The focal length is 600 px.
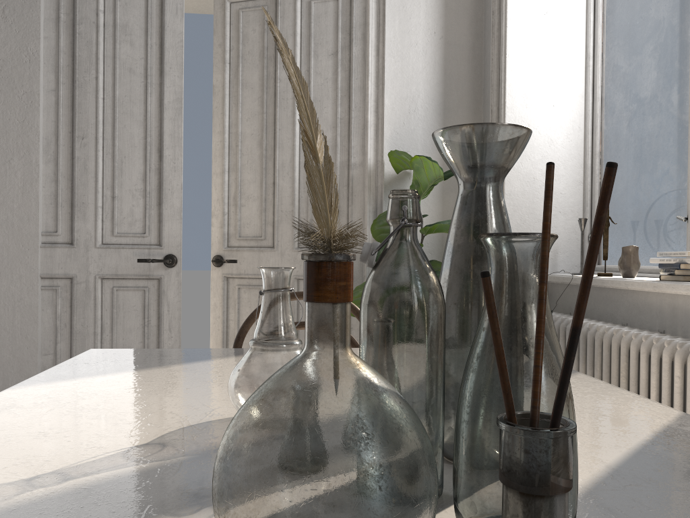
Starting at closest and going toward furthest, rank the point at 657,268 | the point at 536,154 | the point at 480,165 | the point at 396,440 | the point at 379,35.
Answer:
the point at 396,440 → the point at 480,165 → the point at 657,268 → the point at 536,154 → the point at 379,35

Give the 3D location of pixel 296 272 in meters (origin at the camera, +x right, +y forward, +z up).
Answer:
(-0.30, 3.72, -0.05)

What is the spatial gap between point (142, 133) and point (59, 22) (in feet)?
2.51

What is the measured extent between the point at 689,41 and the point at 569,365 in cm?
286

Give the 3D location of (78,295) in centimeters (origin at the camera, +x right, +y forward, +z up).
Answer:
(-153, 343, -18)

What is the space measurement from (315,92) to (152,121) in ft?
3.24

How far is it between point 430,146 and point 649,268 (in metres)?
1.43

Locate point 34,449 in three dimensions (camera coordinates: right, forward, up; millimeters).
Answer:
(-372, 715, -222)

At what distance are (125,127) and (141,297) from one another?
3.24 feet

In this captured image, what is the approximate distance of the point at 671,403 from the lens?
211cm

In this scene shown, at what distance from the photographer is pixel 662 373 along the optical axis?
2.04m

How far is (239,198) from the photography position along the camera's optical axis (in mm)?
3852

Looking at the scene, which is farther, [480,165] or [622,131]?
[622,131]

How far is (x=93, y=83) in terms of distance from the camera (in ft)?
11.2

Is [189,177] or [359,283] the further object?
[189,177]

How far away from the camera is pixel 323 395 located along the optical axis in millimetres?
377

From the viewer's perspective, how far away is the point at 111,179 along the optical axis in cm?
346

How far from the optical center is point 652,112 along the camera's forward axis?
280 centimetres

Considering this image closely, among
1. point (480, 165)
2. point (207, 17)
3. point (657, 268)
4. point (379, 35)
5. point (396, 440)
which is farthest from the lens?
point (207, 17)

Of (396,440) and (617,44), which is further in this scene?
(617,44)

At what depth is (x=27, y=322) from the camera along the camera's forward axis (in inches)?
133

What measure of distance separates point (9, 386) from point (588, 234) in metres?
3.36

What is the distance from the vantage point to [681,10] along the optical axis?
8.54 feet
